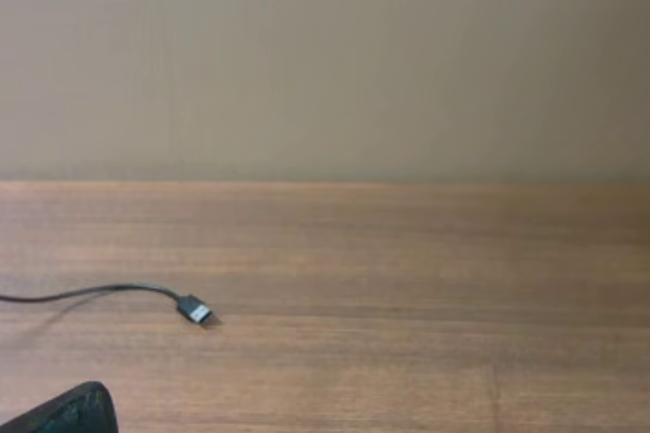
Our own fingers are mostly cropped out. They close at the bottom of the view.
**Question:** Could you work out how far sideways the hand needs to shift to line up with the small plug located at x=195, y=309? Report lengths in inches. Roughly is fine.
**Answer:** Roughly 6 in left.

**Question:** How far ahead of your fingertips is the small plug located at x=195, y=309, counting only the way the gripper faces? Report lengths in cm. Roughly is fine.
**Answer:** Estimated 28 cm.

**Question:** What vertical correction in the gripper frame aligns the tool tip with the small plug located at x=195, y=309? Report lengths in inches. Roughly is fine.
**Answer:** Move 7 in down.

